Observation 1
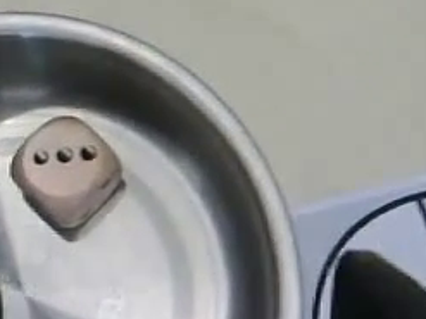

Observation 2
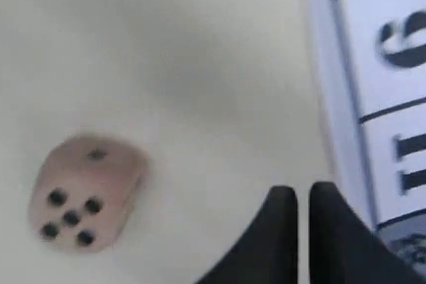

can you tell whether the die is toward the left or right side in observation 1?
Left.

